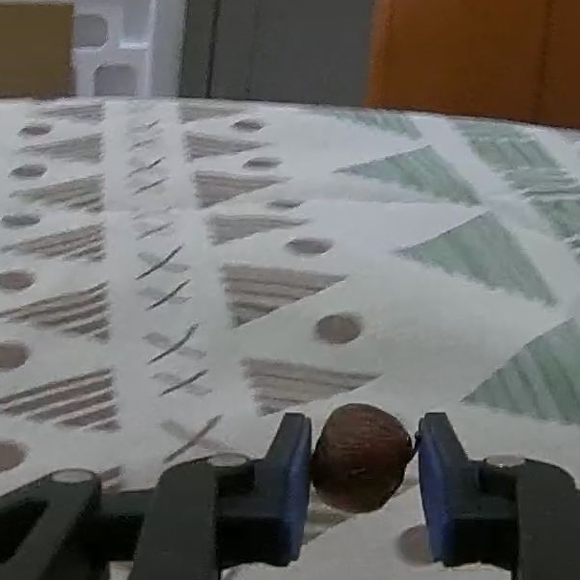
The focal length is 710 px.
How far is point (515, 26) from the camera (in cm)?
70.9
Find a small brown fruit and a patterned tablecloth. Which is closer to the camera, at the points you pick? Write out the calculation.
Small brown fruit: pixel (360, 458), depth ≈ 13.0 cm
Patterned tablecloth: pixel (89, 292), depth ≈ 26.2 cm
Depths: 13.0 < 26.2
Closer: small brown fruit
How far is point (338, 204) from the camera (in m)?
0.346
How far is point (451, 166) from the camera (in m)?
0.410
